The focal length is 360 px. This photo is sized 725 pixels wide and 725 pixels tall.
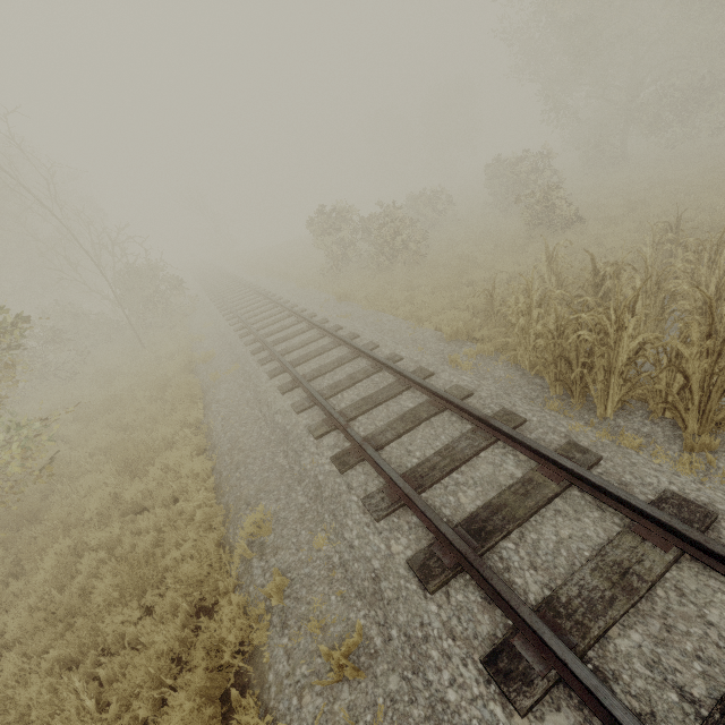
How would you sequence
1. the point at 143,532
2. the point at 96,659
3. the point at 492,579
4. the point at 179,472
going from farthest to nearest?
1. the point at 179,472
2. the point at 143,532
3. the point at 96,659
4. the point at 492,579

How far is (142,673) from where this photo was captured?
3.69 meters

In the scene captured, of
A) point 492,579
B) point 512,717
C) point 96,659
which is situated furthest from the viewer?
point 96,659

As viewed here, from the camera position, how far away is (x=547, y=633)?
271 cm

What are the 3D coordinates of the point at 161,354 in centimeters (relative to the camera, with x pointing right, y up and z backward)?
(-769, 32, -1386)

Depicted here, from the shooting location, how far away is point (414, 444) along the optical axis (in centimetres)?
528

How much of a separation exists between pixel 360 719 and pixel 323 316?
9.96 metres

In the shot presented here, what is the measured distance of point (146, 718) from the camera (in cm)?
379

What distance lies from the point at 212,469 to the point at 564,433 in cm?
596

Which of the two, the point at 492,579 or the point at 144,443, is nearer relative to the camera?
the point at 492,579

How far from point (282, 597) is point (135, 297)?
17.8 m

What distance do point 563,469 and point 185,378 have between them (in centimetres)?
982

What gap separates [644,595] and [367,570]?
2431 millimetres

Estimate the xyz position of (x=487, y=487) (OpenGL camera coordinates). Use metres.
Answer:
(1.48, -1.48, -4.28)

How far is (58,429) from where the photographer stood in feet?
34.4

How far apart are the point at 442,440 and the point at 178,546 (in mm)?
4081

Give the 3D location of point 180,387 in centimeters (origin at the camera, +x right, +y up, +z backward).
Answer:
(-474, -66, -945)

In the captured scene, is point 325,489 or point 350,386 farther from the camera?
point 350,386

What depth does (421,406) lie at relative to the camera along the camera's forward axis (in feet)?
19.5

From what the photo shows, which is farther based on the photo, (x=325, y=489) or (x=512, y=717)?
(x=325, y=489)

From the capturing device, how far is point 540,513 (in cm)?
381
